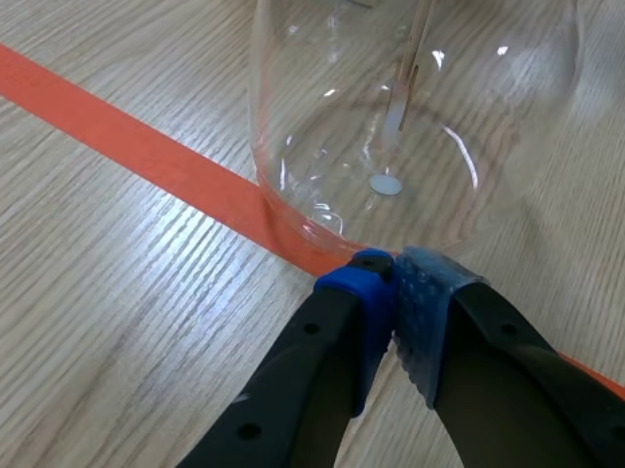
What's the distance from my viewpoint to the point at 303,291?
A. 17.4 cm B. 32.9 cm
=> A.
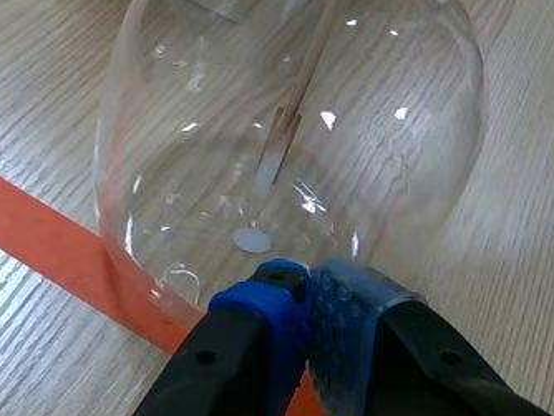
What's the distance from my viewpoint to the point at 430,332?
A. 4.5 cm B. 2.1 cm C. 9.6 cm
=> C.
